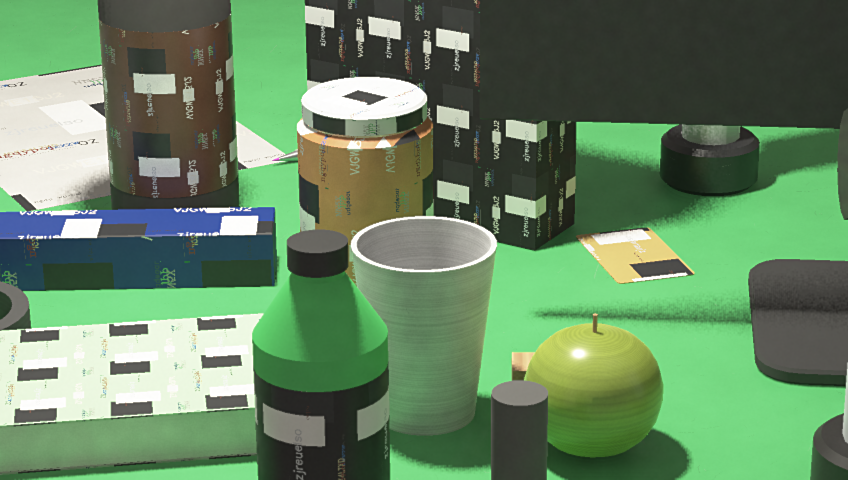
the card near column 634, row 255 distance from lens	1.42 metres.
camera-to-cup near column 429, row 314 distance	1.15 metres.
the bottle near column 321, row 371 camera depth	1.02 metres.
